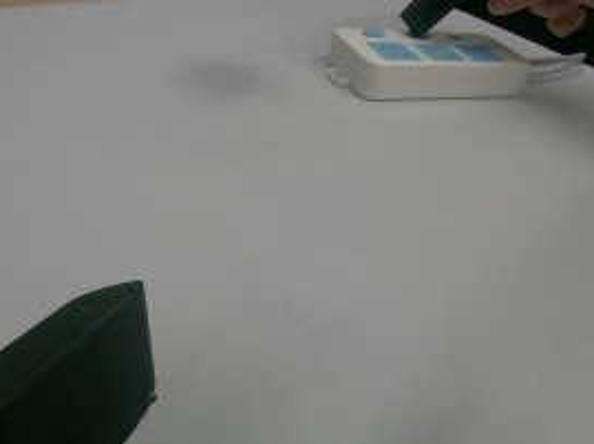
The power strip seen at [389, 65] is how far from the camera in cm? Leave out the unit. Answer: 33.9
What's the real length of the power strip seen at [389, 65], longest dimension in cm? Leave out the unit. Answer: 16.7
